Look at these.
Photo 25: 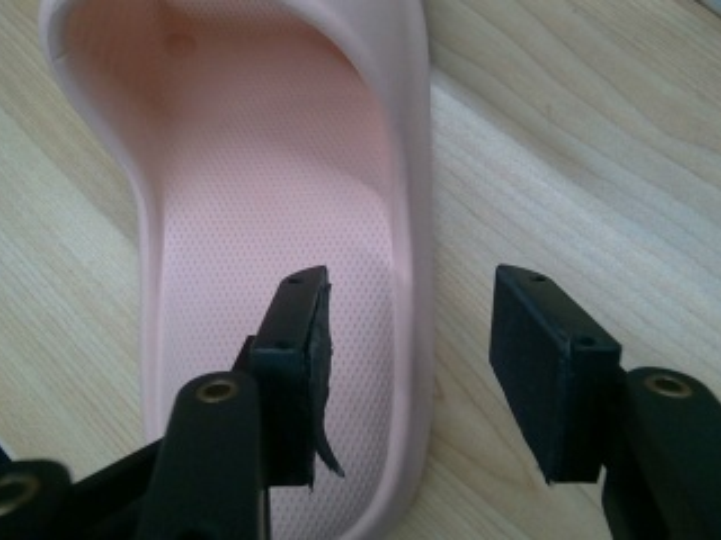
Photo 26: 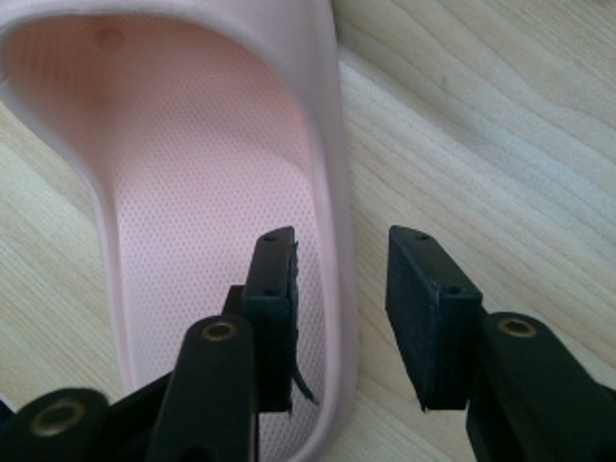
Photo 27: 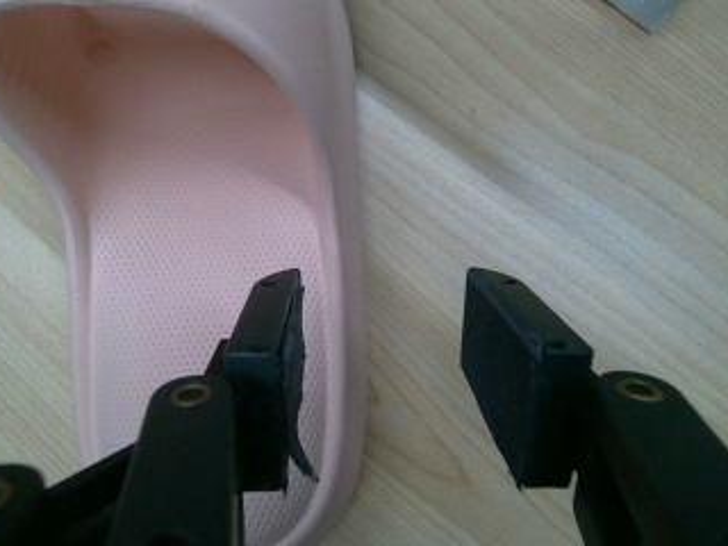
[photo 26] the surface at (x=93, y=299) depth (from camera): 0.175 metres
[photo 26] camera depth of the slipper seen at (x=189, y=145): 0.153 metres
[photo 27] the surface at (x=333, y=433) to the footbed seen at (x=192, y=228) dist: 0.075 metres
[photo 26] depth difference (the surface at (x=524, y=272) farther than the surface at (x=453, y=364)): 0.088 metres
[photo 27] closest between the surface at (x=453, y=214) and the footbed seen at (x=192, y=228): the footbed seen at (x=192, y=228)
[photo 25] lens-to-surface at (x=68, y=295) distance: 0.181 metres
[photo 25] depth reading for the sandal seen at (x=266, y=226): 0.152 metres
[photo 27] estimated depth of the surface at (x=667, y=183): 0.181 metres
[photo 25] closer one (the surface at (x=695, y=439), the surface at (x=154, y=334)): the surface at (x=695, y=439)
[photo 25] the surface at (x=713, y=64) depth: 0.171 metres
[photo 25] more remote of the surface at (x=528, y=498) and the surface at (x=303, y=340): the surface at (x=528, y=498)
